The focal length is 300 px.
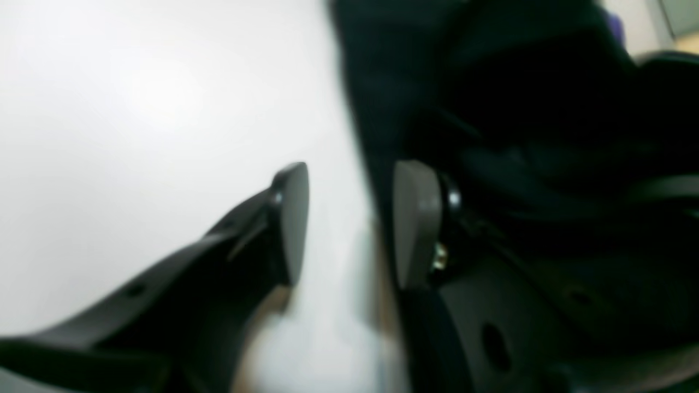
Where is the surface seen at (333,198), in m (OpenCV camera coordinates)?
(-0.010, -0.001, 0.139)

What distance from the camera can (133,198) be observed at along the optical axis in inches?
4.16

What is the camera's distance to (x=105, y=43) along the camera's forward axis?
0.348 ft

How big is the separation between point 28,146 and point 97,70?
3.4cm

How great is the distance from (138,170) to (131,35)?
0.052 m

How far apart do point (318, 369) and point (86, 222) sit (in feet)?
0.333

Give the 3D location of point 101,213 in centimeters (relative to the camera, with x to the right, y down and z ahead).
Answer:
(-8.7, 0.5, 10.1)

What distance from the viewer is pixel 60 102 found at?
0.098 metres

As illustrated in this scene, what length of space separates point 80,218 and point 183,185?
0.033 m

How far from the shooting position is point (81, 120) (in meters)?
0.100

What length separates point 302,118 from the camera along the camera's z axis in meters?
0.139

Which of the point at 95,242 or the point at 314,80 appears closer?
the point at 95,242

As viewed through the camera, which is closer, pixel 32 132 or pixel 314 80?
pixel 32 132

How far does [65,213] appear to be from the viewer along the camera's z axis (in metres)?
0.097

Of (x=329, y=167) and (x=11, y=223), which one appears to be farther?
(x=329, y=167)

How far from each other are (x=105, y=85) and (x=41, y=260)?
0.062 metres

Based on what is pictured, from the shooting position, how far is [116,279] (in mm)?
100

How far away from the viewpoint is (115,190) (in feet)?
0.339

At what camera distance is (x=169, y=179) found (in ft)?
0.365

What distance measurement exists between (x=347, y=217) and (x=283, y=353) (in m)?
0.063

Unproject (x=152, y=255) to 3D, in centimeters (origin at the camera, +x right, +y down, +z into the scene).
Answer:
(-7.2, 2.0, 10.5)
